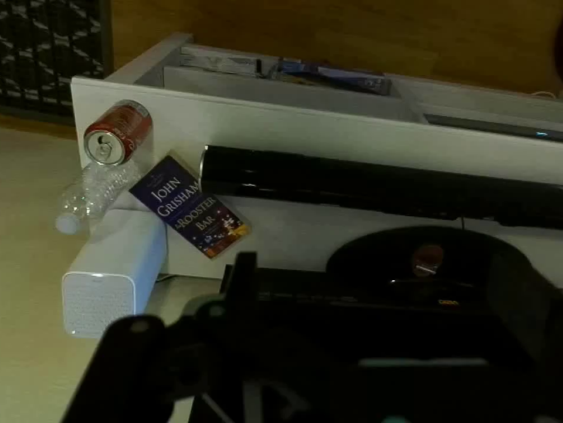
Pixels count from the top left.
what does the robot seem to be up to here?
not clear, maybe picking up or tidying items

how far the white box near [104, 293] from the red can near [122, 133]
9 in

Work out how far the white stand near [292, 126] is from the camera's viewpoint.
27 in

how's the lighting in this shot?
it's pretty dim, with the dark objects at the bottom hard to make out.

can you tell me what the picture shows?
a white piece of furniture seen at an angle, with a soda can, a clear plastic bottle, a paperback, a white speaker-like box and a long black bar on it.

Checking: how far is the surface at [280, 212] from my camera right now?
31 in

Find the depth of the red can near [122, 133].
24 in

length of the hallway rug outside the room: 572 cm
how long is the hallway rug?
572 cm

